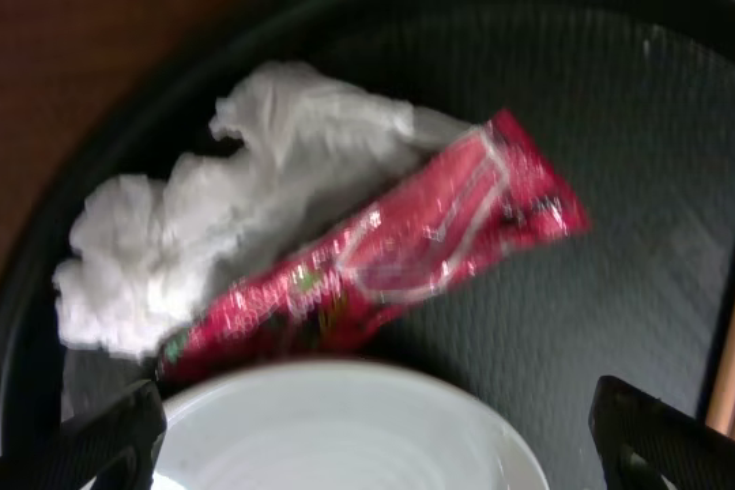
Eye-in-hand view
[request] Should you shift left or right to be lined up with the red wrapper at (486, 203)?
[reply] Right.
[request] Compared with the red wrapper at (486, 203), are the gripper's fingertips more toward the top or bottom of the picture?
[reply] Bottom.
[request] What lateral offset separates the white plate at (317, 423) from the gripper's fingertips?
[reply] 2.3 cm left.
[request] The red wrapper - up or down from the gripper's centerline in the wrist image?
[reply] Up.
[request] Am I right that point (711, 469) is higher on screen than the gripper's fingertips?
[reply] No.
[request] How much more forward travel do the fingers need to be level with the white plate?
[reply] Roughly 4.9 cm.
